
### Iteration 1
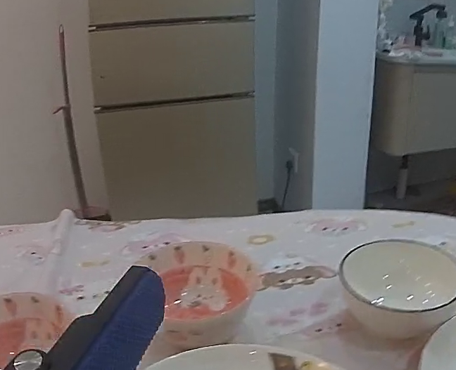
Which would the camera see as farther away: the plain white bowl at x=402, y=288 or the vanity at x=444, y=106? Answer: the vanity
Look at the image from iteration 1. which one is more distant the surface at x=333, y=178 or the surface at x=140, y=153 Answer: the surface at x=333, y=178

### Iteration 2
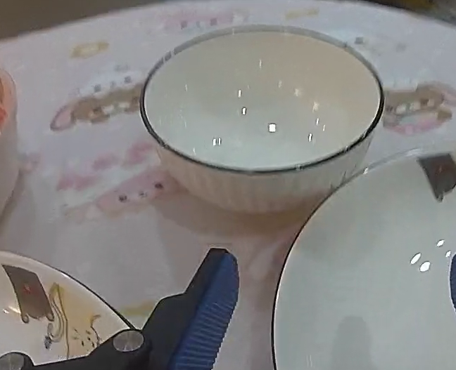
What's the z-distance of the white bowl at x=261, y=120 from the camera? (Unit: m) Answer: 0.25 m

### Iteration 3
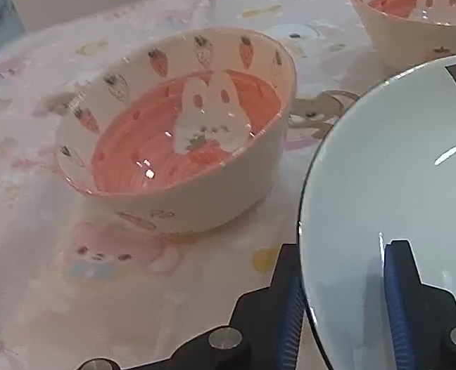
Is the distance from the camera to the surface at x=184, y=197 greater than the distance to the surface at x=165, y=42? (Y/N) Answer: N
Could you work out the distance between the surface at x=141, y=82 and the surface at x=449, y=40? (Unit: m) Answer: 0.17 m
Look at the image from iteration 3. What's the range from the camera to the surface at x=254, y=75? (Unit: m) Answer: 0.23 m
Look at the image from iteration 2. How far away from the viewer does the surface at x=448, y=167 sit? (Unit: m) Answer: 0.20 m
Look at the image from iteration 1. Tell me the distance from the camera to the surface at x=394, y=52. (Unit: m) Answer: 1.54 m
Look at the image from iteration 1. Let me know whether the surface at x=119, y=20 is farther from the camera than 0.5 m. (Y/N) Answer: Y
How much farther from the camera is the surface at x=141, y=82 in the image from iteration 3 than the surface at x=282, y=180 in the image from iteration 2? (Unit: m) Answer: 0.08 m
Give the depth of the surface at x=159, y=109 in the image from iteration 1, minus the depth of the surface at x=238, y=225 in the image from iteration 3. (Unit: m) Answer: 1.12 m
